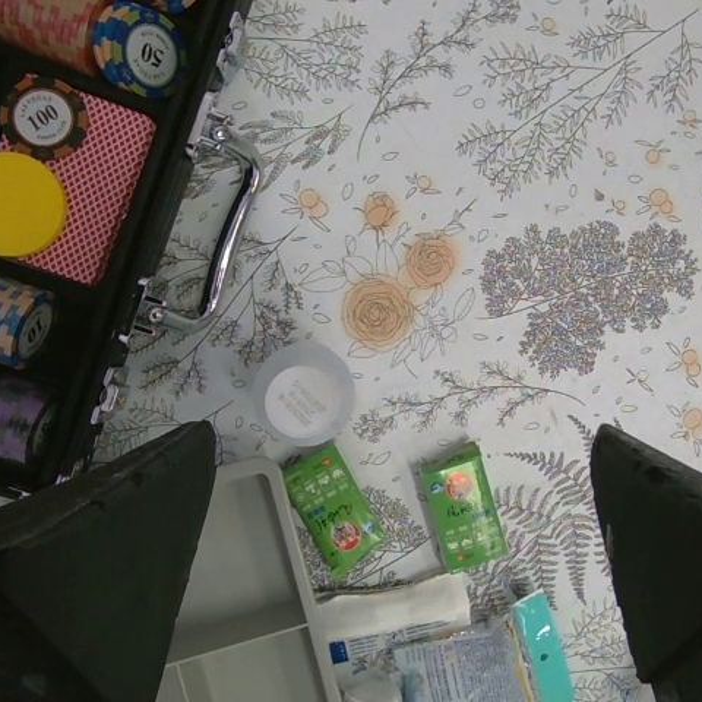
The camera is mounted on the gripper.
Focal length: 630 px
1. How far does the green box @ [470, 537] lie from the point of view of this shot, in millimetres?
339 mm.
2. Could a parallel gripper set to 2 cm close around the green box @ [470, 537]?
No.
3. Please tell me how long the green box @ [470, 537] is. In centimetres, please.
6.1 cm.
